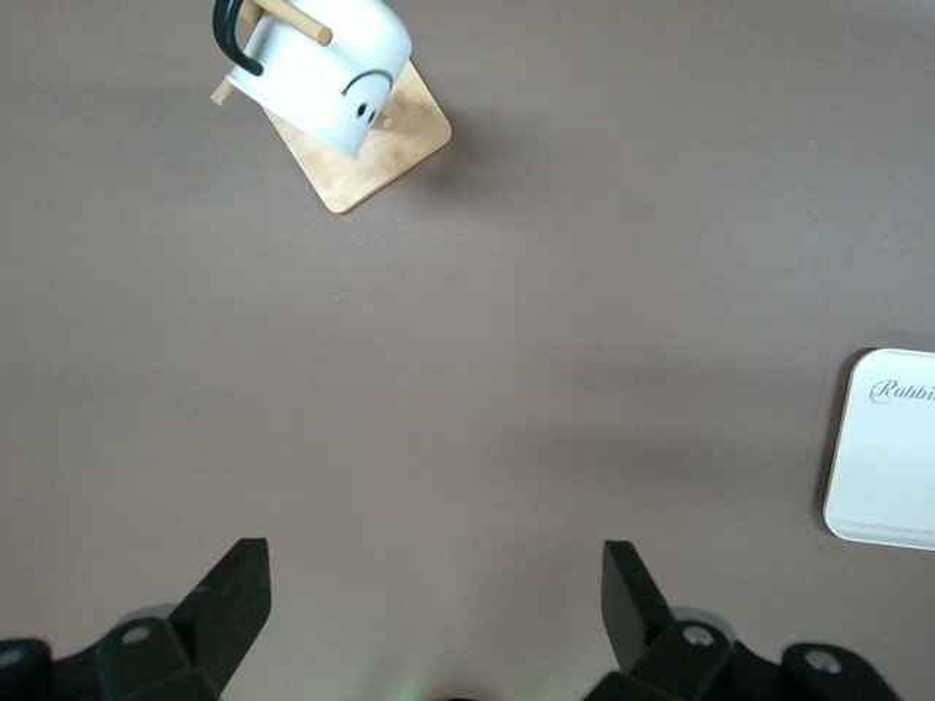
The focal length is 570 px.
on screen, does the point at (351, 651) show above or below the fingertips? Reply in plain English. In the photo, the point at (351, 651) is below the fingertips.
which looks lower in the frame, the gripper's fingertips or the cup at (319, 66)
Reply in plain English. In the frame, the gripper's fingertips appear lower than the cup at (319, 66).
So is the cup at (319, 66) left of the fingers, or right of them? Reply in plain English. For alignment with the cup at (319, 66), the direction of travel is left.
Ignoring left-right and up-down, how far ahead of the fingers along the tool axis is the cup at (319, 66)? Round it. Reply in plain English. The gripper's remaining advance to be level with the cup at (319, 66) is 17cm.
